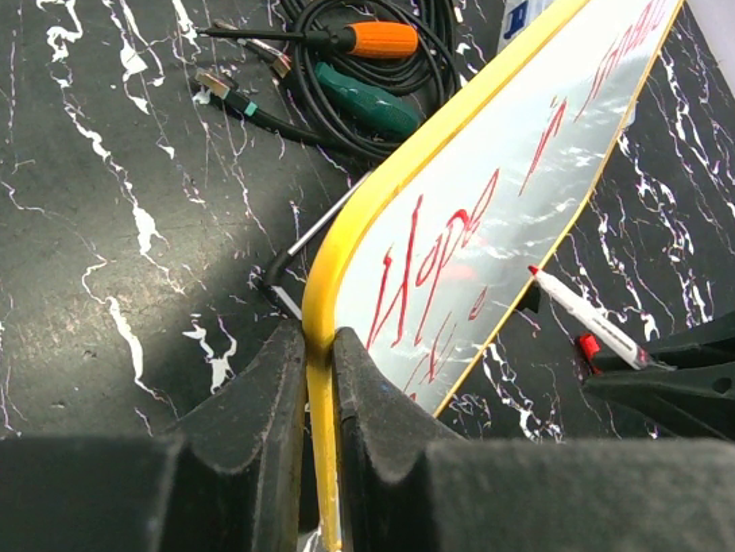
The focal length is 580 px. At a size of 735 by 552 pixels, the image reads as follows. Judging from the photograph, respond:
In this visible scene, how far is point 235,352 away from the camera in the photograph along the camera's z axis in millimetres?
351

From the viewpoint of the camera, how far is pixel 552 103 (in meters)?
0.210

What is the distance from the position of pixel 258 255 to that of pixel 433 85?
8.50 inches

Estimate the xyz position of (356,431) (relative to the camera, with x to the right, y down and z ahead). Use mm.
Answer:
(-2, 21, 78)

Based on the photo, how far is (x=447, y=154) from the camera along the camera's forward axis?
0.141 metres

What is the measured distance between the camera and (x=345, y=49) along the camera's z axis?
0.416 meters

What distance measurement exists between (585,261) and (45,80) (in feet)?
1.459

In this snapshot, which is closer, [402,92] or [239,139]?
[239,139]

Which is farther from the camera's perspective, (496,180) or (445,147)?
(496,180)

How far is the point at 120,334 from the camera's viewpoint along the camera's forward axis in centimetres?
31.9

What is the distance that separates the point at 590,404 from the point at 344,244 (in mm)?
433

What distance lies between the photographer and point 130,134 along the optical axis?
0.345 meters

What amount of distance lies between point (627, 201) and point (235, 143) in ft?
1.287

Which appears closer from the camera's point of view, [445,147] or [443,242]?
[445,147]

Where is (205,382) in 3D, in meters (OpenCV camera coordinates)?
(-0.095, 0.063, 0.339)

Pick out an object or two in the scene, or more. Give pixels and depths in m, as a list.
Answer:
- whiteboard (332,273): 0.121 m

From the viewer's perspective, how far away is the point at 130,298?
32.6 cm

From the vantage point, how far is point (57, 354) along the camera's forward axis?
301mm
